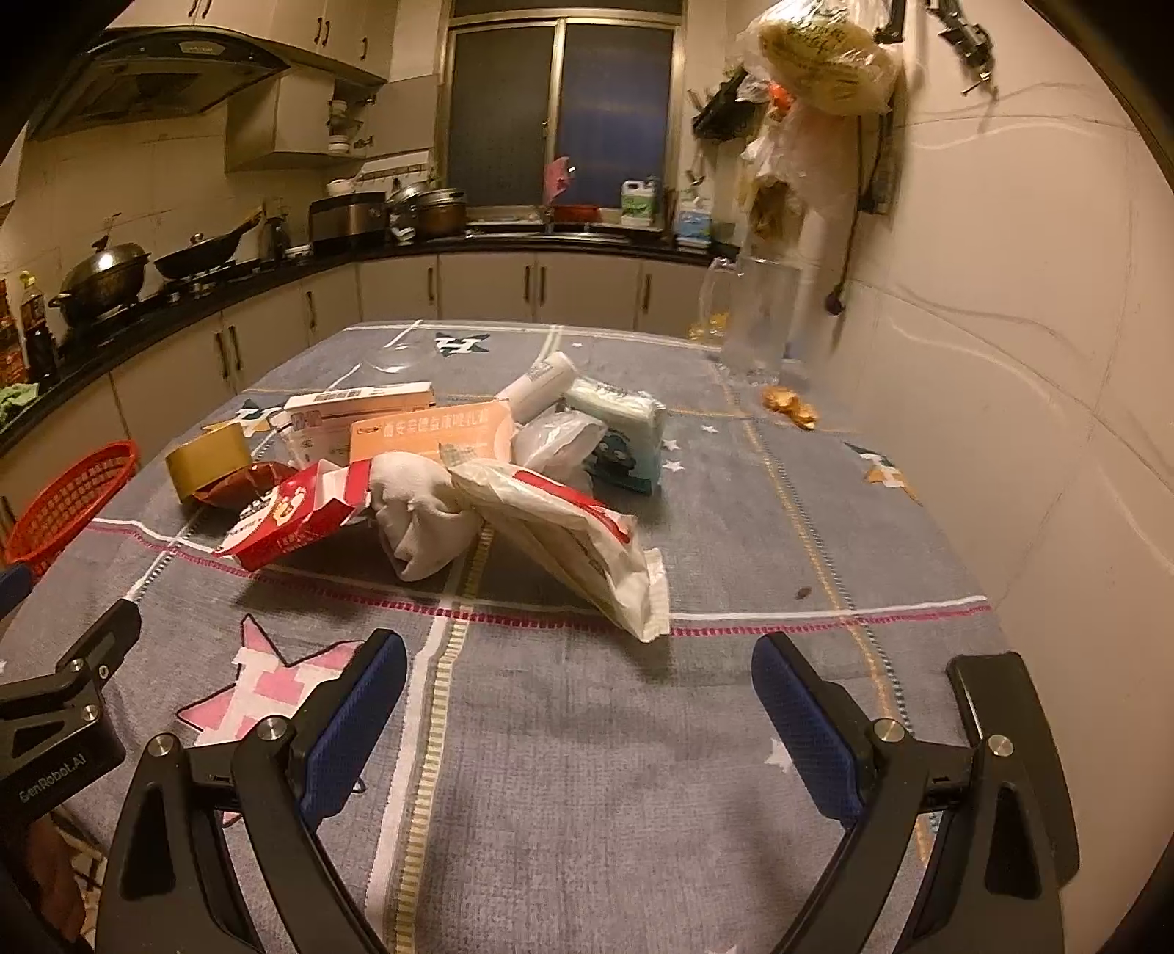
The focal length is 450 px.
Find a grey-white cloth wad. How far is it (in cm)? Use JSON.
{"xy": [417, 521], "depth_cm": 19.1}
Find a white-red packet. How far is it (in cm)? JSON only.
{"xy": [579, 543], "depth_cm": 18.0}
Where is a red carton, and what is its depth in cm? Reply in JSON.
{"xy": [293, 525], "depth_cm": 17.3}
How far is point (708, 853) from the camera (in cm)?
11.8
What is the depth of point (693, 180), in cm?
151.4
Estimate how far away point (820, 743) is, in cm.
6.9
